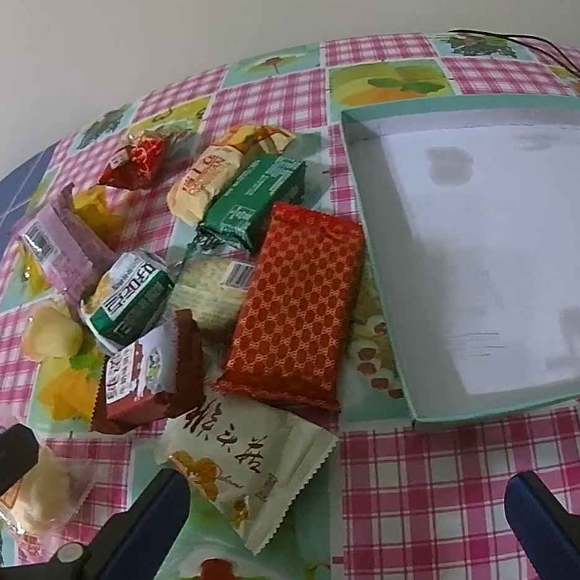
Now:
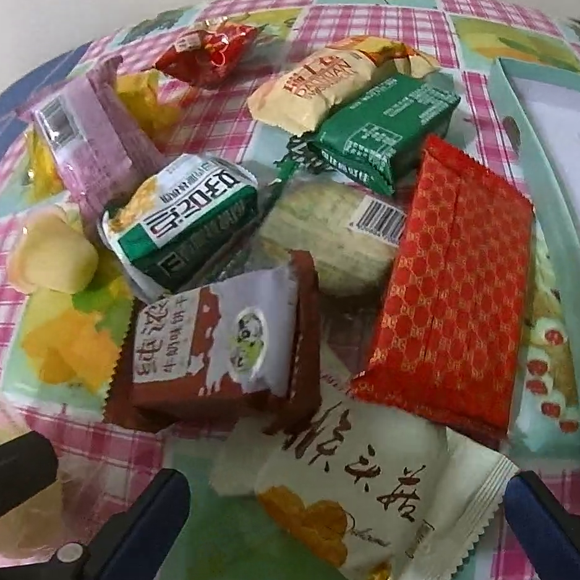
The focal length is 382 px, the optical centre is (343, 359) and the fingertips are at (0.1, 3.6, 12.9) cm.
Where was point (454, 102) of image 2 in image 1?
[298, 167]
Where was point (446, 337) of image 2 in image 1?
[274, 345]
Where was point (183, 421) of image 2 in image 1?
[140, 426]
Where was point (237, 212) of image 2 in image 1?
[157, 289]
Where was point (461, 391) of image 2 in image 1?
[288, 378]
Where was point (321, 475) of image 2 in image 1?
[203, 443]
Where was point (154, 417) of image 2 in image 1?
[123, 426]
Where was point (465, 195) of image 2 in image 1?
[297, 242]
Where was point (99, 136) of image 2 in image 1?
[68, 248]
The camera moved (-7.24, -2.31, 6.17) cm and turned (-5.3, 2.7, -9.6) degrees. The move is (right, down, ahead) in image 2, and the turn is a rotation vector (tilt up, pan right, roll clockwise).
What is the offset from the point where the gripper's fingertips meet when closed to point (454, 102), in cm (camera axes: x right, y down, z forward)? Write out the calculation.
Same point in image 1: (298, 167)
Lens distortion: too large to triangulate
Estimated depth ≈ 15.3 cm
Right of the camera ≈ 5.5 cm
Down from the camera ≈ -12.9 cm
From the fingertips = (right, down, depth) - fingertips = (5.5, -12.9, 15.3) - (0.1, 3.6, 12.9) = (5.4, -16.5, 2.4) cm
Between the fingers? no
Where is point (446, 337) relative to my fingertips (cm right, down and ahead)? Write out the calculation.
Same point in image 1: (274, 345)
Lens distortion: small
Without the rotation = (274, 345) rotated by (5.3, -2.7, 9.6) degrees = (261, 296)
Parallax in x = 261 - 446 = -185 px
Pixels from centre = 261 - 343 = -82 px
Depth = (focal length * move right - pixels from centre * move ahead) / parallax = (382 * (-7.24) - (-82) * 6.17) / (-185) = (-2765.68 - (-505.94)) / (-185) = -2259.74 / (-185) = 12.2 cm
Right of the camera = (x - centre x) * depth / focal length = (446 - 343) * 12.2 / 382 = 3.3 cm
Down from the camera = (y - centre y) * depth / focal length = (337 - 359) * 12.2 / 382 = -0.7 cm
From the fingertips = (right, down, depth) - fingertips = (3.3, -0.7, 12.2) - (0.1, 3.6, 12.9) = (3.2, -4.3, -0.7) cm
Between the fingers? no
